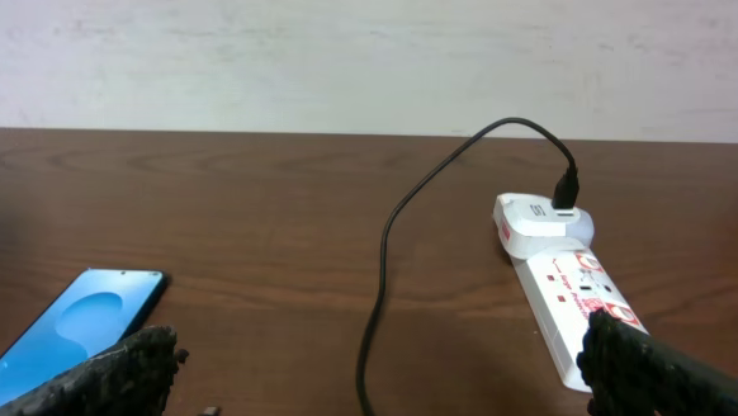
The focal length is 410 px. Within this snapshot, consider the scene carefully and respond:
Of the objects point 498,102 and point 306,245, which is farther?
point 498,102

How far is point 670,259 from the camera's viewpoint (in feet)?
1.21

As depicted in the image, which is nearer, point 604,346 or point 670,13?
point 604,346

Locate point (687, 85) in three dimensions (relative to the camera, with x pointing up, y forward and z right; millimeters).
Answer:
(162, 545, 423)

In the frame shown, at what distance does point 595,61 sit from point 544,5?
0.10 metres

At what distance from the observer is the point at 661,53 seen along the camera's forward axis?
0.53m

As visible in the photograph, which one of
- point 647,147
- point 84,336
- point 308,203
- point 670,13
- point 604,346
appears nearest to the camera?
point 604,346

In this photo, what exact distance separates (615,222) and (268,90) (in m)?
0.46

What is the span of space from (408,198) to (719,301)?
0.28 meters

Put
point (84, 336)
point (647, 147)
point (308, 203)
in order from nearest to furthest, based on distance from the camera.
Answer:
1. point (84, 336)
2. point (308, 203)
3. point (647, 147)

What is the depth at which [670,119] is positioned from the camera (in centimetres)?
57.0

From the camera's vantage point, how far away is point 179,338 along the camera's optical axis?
0.29 m

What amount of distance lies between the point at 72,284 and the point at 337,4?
1.367 feet

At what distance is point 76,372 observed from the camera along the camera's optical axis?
0.07 meters

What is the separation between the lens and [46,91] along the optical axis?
23.26 inches

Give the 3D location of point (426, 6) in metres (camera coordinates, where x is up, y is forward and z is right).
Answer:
(0.248, 0.509, 0.071)

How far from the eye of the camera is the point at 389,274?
35.2cm

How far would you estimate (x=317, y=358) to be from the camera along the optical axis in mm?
280

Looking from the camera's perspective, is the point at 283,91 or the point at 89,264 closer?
the point at 89,264

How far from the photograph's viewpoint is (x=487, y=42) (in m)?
0.53

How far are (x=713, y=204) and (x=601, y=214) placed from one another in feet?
0.44

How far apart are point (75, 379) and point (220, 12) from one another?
1.812 feet

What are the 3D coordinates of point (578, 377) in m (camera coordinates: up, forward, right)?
(-0.107, 0.257, 0.132)
